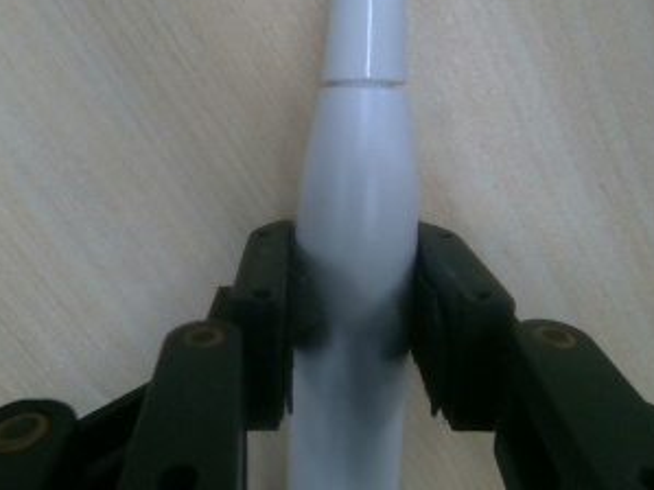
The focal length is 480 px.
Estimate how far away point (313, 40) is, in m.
0.102
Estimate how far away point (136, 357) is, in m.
0.123
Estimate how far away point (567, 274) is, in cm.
11.5
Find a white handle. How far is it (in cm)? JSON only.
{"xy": [357, 237], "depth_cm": 8.0}
